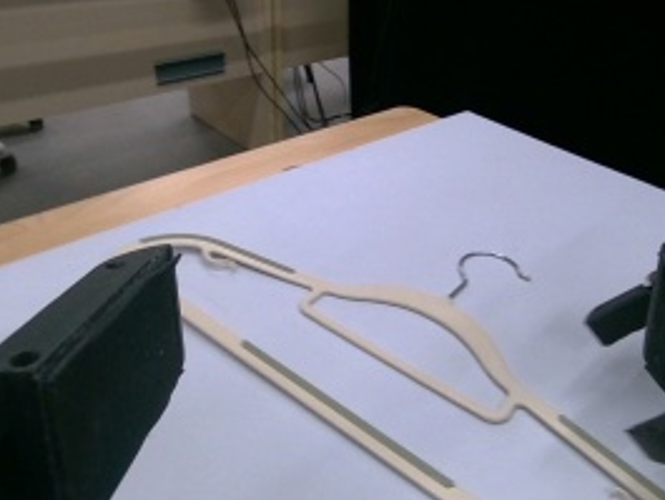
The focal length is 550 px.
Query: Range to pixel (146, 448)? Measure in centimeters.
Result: 28.3
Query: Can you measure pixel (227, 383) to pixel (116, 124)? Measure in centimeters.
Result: 201.5
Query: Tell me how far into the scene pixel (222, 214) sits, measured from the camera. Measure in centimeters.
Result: 46.7
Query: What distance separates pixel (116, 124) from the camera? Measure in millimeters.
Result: 2101
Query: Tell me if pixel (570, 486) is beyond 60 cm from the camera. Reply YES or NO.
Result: NO.
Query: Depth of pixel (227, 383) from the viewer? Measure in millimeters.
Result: 319
